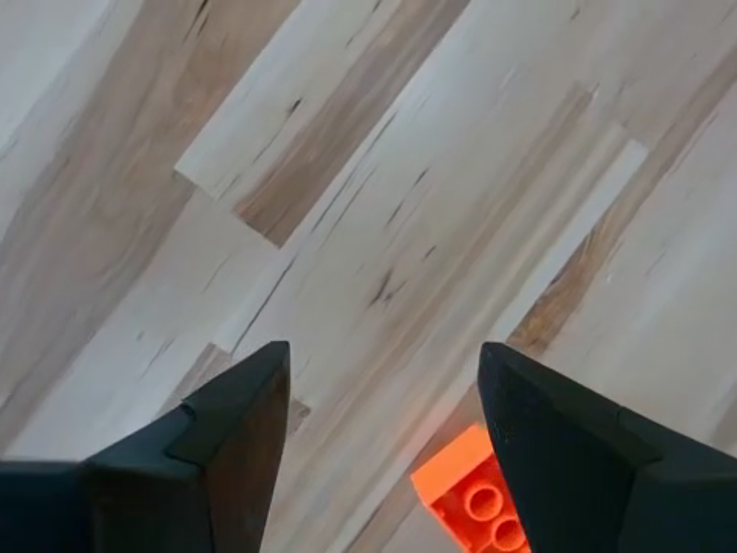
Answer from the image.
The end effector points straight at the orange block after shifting 3cm right and 7cm down.
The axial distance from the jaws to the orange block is 4cm.
